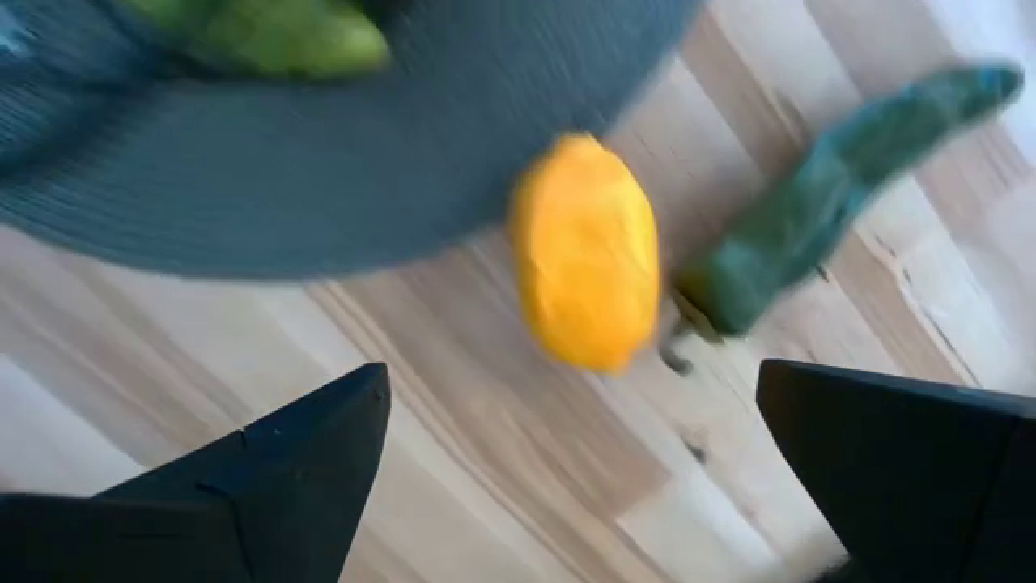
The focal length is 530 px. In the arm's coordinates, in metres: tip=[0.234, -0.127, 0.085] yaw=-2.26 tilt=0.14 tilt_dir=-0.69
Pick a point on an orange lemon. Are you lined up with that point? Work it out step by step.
Orange lemon: at (585, 251)
Where the gripper would land: (562, 318)
Gap right in the picture ≈ 0.007 m
Gap up in the picture ≈ 0.020 m
Picture right, in the arm's axes = (cos(yaw), sin(yaw)) = (cos(-2.26), sin(-2.26)) = (-0.636, -0.772)
Picture up, in the arm's axes = (-sin(yaw), cos(yaw)) = (0.772, -0.636)
Move = gap right · picture right + gap up · picture up = 0.007 · (-0.636, -0.772) + 0.020 · (0.772, -0.636) = (0.011, -0.018) m
Goal = tip + move = (0.234, -0.127) + (0.011, -0.018) = (0.245, -0.145) m
Length of the move = √(0.011² + (-0.018)²) = 0.021 m
Lined up (within 0.02 m)? 0.021 ≥ 0.02, so no
